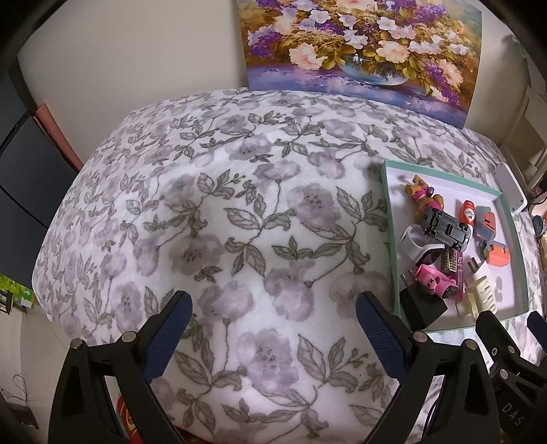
Operator: What is the distance between the camera and the point at x=140, y=176? Roughly is fine.
Robot: 35 cm.
Operator: Judge whether the point at x=213, y=267 lies more than 60 cm away from the camera. True or false?
Robot: False.
Operator: What distance separates the point at x=355, y=223 from the camera? Roughly is fine.
Robot: 25 cm.
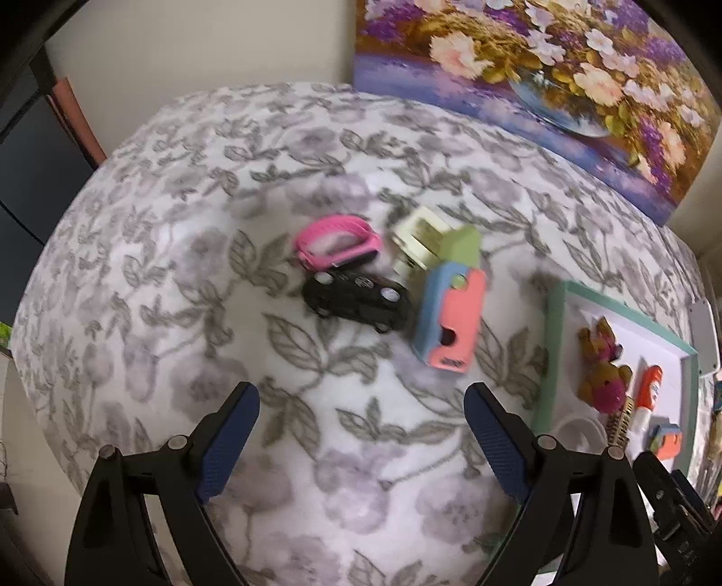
Operator: What is the distance between the camera and the point at x=206, y=128? Roughly is fine.
Robot: 32 cm.
Operator: Judge whether the point at x=218, y=174 lies more than 10 cm away from the camera. True or false?
Robot: True.
Operator: What distance separates the point at x=357, y=171 from the camera? Roughly is fine.
Robot: 26 cm.
